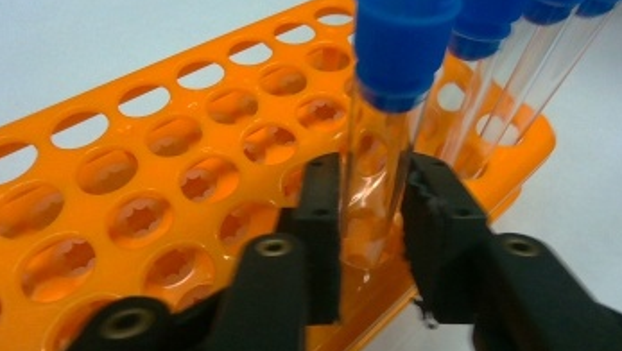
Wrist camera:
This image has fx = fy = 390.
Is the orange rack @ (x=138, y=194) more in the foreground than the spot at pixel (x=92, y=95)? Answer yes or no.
yes
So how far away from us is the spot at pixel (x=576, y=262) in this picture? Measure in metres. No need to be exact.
0.16 metres
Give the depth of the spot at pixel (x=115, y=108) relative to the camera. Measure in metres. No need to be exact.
0.14 metres
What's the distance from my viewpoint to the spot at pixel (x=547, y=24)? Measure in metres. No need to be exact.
0.09 metres
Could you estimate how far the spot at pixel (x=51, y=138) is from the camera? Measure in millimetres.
133 millimetres
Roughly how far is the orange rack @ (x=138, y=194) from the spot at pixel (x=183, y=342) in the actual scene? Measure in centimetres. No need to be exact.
7 centimetres
